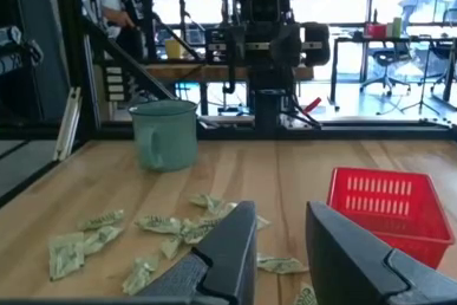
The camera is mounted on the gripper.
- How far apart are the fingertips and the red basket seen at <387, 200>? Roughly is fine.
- about 39cm
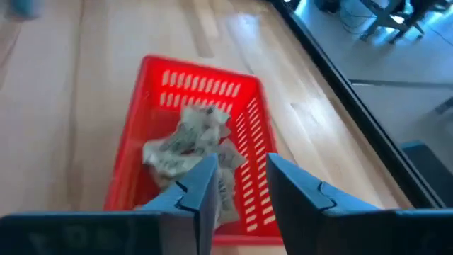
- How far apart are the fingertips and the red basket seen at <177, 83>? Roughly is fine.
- about 14cm
